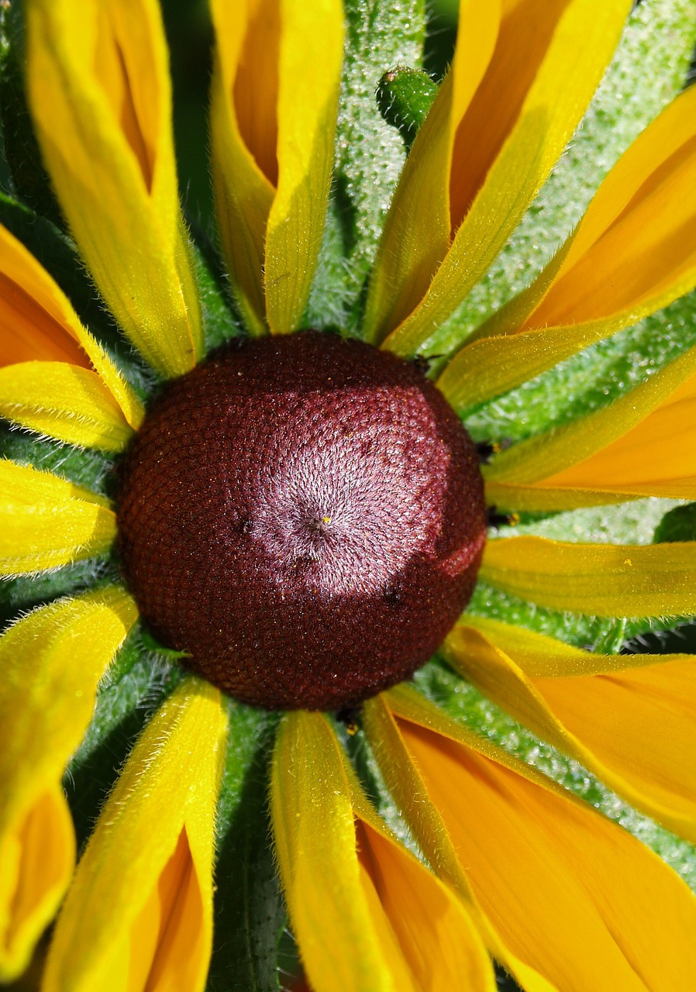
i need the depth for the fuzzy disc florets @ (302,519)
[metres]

about 0.085 metres

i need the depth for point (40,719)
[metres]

about 0.075 metres

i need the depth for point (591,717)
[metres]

about 0.088 metres

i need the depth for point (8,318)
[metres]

about 0.084 metres

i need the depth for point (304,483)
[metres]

about 0.086 metres

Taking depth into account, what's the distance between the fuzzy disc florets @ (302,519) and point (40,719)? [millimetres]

about 17 millimetres

